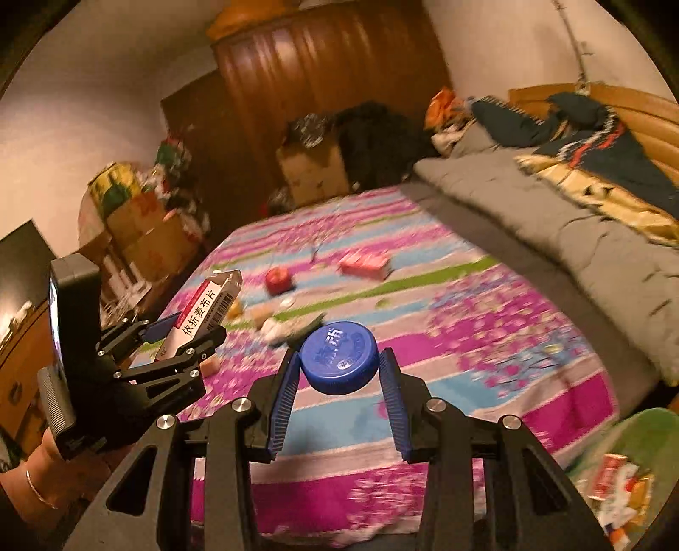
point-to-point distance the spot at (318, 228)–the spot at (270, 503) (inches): 39.1
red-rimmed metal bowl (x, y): not in view
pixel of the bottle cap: (340, 363)
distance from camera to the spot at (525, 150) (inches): 32.3
